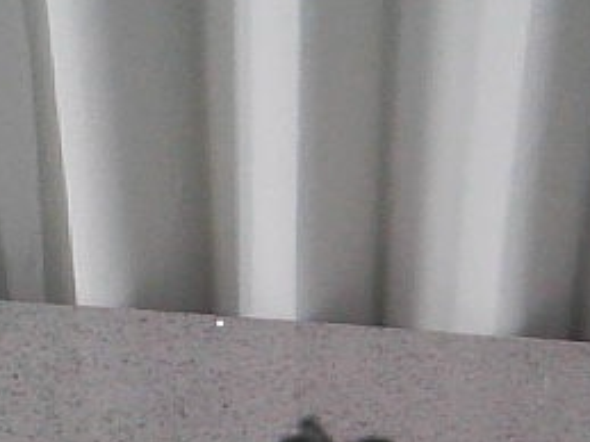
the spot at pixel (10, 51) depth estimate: 69.8 cm
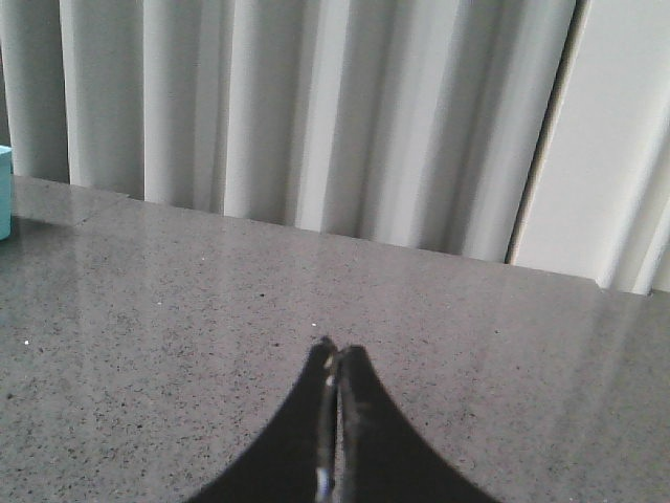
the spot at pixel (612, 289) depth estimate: 68.5 cm
